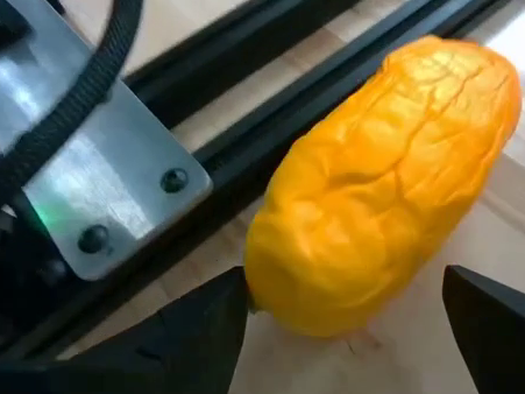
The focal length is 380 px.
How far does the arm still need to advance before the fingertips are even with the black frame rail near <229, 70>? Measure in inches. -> It's 3.2 in.
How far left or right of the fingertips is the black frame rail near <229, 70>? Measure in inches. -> I'd say 1.9 in to the left.
